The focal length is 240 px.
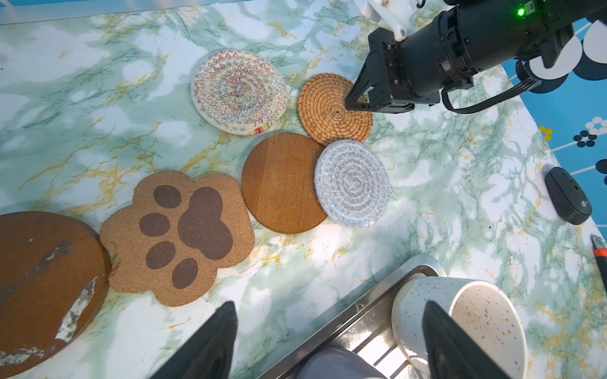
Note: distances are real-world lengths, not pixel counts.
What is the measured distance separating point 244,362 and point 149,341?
0.083m

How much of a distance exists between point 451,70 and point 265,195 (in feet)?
0.676

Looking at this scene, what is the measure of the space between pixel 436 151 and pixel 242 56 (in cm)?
30.1

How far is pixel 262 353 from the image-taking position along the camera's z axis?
24.2cm

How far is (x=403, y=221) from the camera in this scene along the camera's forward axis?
31.1 cm

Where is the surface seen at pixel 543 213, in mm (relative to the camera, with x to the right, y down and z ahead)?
(417, 40, 380)

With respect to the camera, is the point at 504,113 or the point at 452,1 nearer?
the point at 452,1

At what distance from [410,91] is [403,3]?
9.4 centimetres

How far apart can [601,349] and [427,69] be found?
0.513 m

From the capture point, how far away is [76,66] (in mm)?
257

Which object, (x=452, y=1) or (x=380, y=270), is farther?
(x=380, y=270)

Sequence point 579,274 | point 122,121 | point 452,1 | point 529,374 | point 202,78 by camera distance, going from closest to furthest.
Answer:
point 452,1 < point 122,121 < point 202,78 < point 529,374 < point 579,274

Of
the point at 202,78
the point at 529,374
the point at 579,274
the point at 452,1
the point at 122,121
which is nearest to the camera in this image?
the point at 452,1

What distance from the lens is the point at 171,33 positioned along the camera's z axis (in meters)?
0.289

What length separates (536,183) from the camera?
1.290ft

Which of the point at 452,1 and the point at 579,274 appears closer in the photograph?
the point at 452,1

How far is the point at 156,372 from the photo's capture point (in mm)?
68

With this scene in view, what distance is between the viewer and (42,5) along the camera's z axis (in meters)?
0.266

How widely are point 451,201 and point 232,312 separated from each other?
344 mm

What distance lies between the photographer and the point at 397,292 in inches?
11.18

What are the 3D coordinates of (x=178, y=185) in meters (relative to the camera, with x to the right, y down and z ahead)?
(-0.122, -0.005, 0.249)

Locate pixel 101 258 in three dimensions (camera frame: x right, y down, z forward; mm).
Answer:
(-169, 54, 221)

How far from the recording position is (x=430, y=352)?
0.087m
